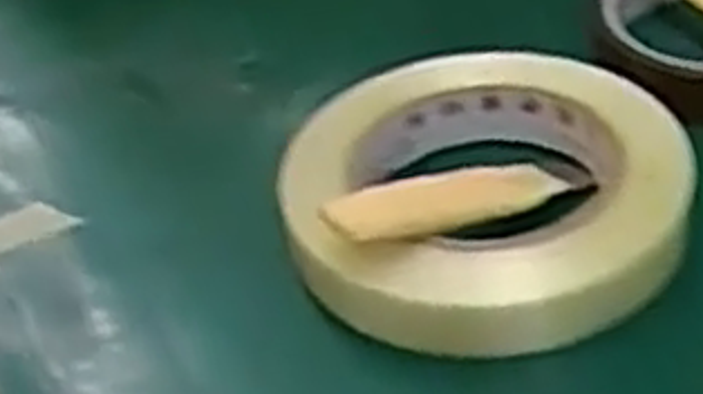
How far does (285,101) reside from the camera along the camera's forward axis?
1.862ft

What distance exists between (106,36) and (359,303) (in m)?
0.20

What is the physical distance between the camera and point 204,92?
0.56 metres

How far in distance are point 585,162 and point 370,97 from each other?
0.07 metres

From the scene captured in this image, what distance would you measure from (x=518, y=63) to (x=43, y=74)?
0.18 m

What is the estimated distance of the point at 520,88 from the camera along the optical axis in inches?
19.96

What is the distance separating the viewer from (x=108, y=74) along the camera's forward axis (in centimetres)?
56.9

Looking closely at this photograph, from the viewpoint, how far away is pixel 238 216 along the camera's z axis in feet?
2.00

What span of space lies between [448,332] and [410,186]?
0.05 meters

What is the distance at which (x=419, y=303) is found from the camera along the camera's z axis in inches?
17.08

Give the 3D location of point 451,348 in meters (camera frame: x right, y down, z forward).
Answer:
(0.028, 0.043, 0.440)

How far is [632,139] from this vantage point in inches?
18.90

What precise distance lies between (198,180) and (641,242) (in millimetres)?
212

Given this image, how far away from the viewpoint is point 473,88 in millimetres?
512

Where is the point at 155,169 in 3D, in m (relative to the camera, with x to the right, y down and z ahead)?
(-0.073, -0.011, 0.589)

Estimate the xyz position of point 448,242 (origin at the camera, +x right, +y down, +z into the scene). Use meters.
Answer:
(0.028, 0.013, 0.446)

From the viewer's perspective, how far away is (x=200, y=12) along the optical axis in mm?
597
